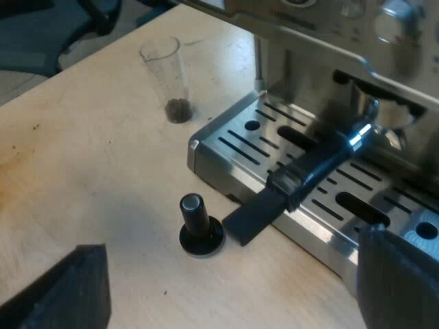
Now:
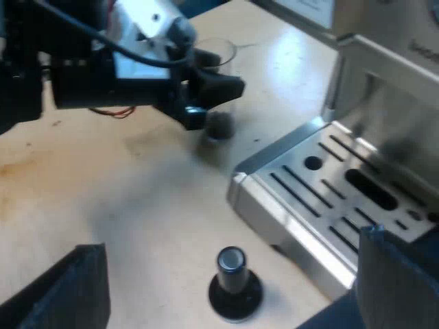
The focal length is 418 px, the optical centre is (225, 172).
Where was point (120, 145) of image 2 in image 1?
[93, 138]
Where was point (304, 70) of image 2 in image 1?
[245, 57]
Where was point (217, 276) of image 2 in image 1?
[184, 225]
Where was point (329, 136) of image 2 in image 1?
[263, 104]
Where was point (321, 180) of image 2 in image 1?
[259, 138]
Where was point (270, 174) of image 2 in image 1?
[219, 138]
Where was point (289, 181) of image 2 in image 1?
[234, 142]
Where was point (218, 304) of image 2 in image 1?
[188, 245]
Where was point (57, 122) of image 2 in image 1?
[37, 126]
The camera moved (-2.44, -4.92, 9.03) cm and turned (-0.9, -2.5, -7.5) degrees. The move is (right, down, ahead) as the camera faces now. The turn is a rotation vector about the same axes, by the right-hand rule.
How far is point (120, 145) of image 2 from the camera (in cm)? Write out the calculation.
Match in image 1: (93, 138)
Lens distortion: small
Corrected for the turn = (93, 138) rotated by (0.9, 2.5, 7.5) degrees = (118, 116)
Disparity in y = 116 - 145 = -29 px
Pixels from centre = 116 - 172 = -56 px
Depth = (focal length * move down - pixels from centre * move ahead) / disparity = (418 * (-4.92) - (-56) * 9.03) / (-29) = (-2056.56 - (-505.68)) / (-29) = -1550.88 / (-29) = 53.5 cm
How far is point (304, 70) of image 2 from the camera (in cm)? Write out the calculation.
Match in image 1: (245, 57)
Lens distortion: small
Corrected for the turn = (245, 57) rotated by (0.9, 2.5, 7.5) degrees = (279, 54)
Disparity in x = 279 - 304 = -25 px
Pixels from centre = 279 - 225 = 54 px
Depth = (focal length * move right - pixels from centre * move ahead) / disparity = (418 * (-2.44) - 54 * 9.03) / (-25) = (-1019.92 - 487.62) / (-25) = -1507.54 / (-25) = 60.3 cm
